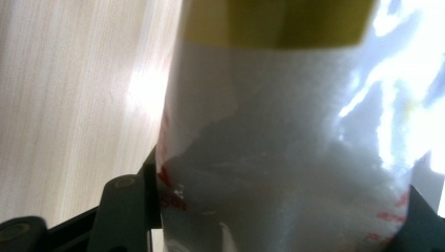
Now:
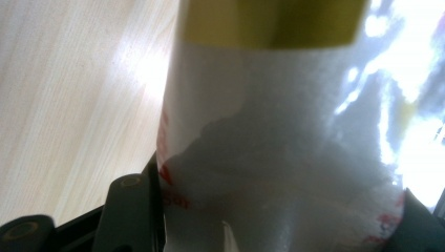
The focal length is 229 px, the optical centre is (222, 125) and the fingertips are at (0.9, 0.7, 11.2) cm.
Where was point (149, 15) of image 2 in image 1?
[154, 43]
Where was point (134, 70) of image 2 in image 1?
[149, 96]
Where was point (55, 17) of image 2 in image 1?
[75, 62]
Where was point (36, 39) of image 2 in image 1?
[62, 85]
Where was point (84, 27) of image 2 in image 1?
[100, 66]
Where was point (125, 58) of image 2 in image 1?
[139, 86]
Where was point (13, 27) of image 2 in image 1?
[43, 79]
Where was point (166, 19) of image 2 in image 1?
[169, 45]
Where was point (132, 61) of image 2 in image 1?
[146, 88]
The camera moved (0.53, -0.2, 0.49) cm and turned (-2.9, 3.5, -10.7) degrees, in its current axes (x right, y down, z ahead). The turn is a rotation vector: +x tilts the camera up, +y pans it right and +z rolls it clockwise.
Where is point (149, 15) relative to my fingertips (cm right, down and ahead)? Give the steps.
In image 1: (154, 43)
Lens distortion: small
With the camera's turn undone = (154, 43) rotated by (2.9, -3.5, 10.7) degrees = (155, 15)
Shift in x = 155 - 149 = 6 px, too small to triangulate
Estimated depth ≈ 23.8 cm
Right of the camera ≈ -7.6 cm
Down from the camera ≈ -11.6 cm
From the fingertips = (right, down, depth) - fingertips = (-7.6, -11.6, 23.8) - (0.9, 0.7, 11.2) = (-8.5, -12.3, 12.6) cm
Between the fingers? no
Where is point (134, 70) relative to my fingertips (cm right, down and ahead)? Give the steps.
In image 1: (149, 96)
Lens distortion: small
With the camera's turn undone = (149, 96) rotated by (2.9, -3.5, 10.7) degrees = (141, 69)
Shift in x = 141 - 134 = 7 px, too small to triangulate
Estimated depth ≈ 24.9 cm
Right of the camera = (x - centre x) × depth / focal length = (134 - 222) × 24.9 / 229 = -9.6 cm
Down from the camera = (y - centre y) × depth / focal length = (70 - 125) × 24.9 / 229 = -6.0 cm
From the fingertips = (right, down, depth) - fingertips = (-9.6, -6.0, 24.9) - (0.9, 0.7, 11.2) = (-10.5, -6.7, 13.7) cm
Between the fingers? no
